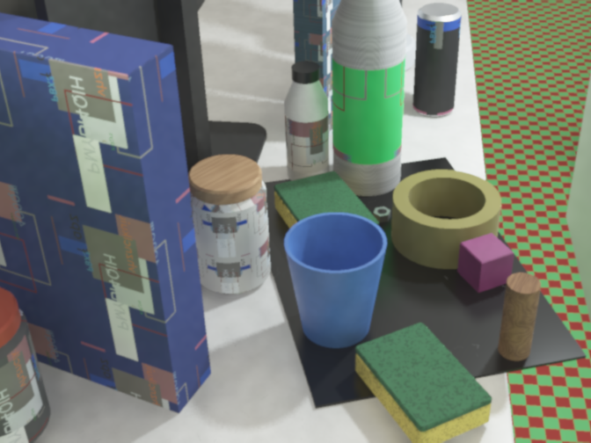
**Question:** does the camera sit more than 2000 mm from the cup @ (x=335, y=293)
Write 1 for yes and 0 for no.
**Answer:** 0

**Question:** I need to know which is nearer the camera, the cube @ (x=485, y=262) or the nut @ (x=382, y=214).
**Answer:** the cube

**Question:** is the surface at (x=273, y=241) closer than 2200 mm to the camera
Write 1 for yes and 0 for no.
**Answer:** 1

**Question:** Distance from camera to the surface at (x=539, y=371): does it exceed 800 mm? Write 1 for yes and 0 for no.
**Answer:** 1

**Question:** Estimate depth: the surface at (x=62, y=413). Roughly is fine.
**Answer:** about 725 mm

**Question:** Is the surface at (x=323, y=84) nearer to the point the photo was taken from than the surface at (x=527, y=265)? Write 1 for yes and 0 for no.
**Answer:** 1

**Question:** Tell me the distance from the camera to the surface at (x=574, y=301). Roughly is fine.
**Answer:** about 2033 mm

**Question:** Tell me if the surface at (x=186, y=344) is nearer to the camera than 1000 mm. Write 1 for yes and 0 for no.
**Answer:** 1

